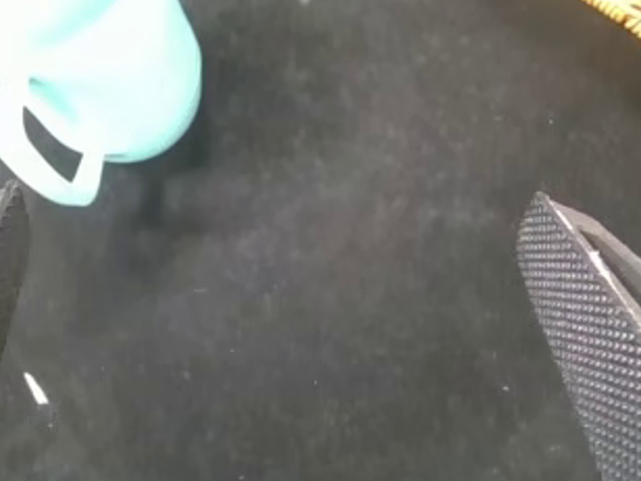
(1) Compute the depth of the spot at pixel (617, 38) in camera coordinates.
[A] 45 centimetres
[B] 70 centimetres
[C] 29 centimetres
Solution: C
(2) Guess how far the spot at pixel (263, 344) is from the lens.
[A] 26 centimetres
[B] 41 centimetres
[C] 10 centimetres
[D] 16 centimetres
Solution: A
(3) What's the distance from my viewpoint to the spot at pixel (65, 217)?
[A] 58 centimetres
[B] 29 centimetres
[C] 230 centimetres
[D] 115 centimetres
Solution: B
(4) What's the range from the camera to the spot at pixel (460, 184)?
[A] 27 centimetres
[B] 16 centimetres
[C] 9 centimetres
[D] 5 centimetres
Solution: A
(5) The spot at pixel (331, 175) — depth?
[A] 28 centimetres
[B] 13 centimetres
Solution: A
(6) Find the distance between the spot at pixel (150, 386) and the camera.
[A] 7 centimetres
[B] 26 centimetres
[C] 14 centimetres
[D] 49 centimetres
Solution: B
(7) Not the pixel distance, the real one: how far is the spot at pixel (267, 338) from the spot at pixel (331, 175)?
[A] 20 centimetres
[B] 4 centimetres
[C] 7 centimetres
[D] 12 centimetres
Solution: C
